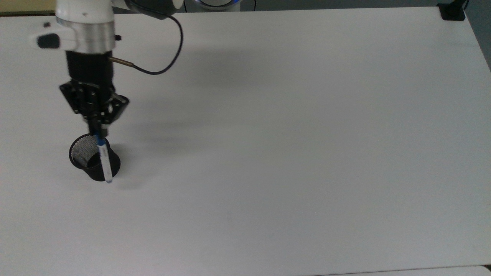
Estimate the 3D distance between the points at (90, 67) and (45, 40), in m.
0.07
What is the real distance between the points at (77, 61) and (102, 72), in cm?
4.2
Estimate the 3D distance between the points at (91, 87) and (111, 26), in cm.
11.8
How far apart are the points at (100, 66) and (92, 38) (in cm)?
5.2
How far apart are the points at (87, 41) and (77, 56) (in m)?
0.04
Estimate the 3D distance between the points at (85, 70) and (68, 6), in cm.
10.1
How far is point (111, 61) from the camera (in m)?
0.59
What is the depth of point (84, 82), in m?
0.57
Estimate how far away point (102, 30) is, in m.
0.54
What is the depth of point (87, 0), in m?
0.51
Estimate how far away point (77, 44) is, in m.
0.54
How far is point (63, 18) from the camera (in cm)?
52.3
